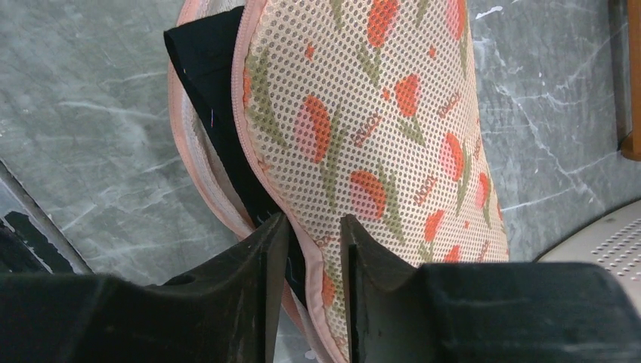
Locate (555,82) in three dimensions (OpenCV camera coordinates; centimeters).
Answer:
(21.6, -9.2, 30.6)

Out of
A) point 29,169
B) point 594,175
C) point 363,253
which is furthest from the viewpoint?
point 594,175

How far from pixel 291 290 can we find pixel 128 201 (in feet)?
0.312

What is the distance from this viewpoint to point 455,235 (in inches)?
8.47

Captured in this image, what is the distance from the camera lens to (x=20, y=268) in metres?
0.144

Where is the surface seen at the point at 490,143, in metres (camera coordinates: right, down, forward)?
(0.141, -0.031, 0.280)

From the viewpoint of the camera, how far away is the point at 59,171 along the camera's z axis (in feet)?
0.470

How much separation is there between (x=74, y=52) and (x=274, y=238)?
4.64 inches

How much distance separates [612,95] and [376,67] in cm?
36.7

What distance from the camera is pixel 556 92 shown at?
310 millimetres

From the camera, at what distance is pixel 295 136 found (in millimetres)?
137

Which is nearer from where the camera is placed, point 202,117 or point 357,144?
point 202,117

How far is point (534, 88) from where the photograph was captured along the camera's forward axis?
29.2cm

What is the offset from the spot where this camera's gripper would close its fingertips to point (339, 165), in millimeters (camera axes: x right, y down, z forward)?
(12, -26, 5)

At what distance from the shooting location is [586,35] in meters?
0.312

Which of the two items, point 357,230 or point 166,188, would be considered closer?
point 357,230

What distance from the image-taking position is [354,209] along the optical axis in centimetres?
16.6

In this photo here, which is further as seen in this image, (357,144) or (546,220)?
(546,220)

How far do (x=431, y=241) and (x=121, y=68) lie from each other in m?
0.188

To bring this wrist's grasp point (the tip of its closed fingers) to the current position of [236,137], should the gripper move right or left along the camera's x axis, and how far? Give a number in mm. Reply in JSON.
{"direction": "left", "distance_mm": 29}

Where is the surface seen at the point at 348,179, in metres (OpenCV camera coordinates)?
(0.010, 0.000, 0.159)

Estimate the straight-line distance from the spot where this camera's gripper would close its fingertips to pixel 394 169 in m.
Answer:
0.055

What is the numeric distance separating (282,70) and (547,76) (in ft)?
0.933

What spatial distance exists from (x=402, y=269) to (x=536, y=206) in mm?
328

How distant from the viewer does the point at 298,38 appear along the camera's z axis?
0.123 m

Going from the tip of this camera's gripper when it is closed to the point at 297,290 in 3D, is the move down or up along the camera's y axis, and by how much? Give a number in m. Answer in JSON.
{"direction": "down", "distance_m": 0.042}

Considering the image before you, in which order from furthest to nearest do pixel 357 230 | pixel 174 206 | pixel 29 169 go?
pixel 174 206
pixel 29 169
pixel 357 230
